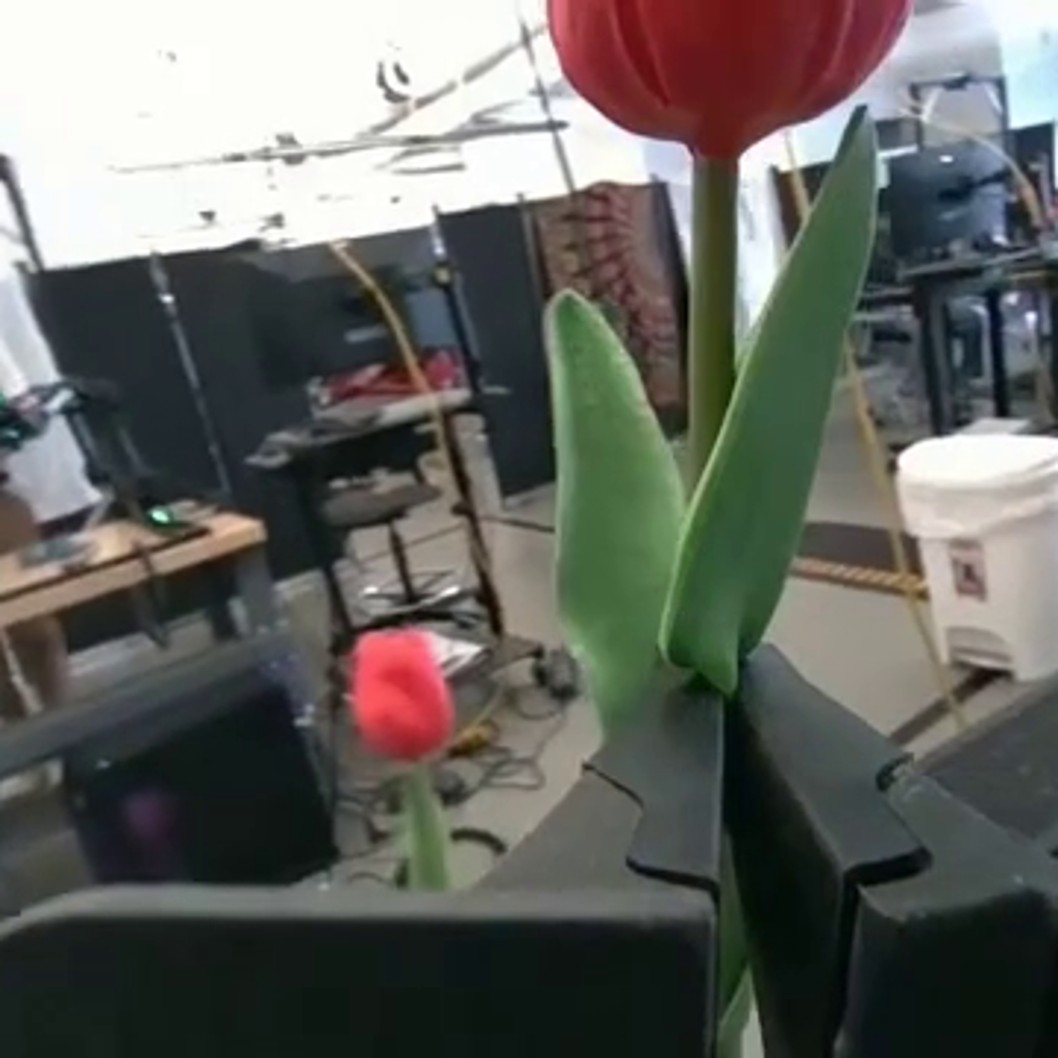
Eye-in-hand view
Input: To pick up the red tulip near (401, 689), how wide is it across? [cm]
Output: 3.3 cm
Input: Identify whichever of the green stem near (712, 171) and the red tulip near (401, 689) lies farther from the camera.
Output: The red tulip
Input: Now find how far the green stem near (712, 171) is from the red tulip near (401, 689). [cm]
Output: 26.3 cm
